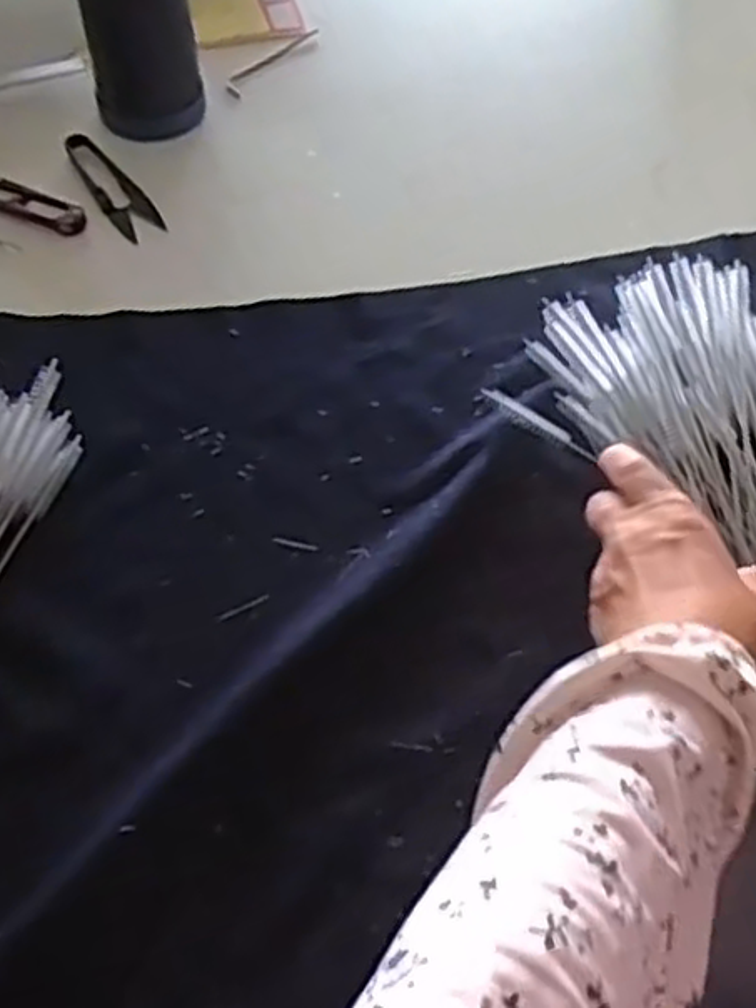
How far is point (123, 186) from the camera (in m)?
0.662
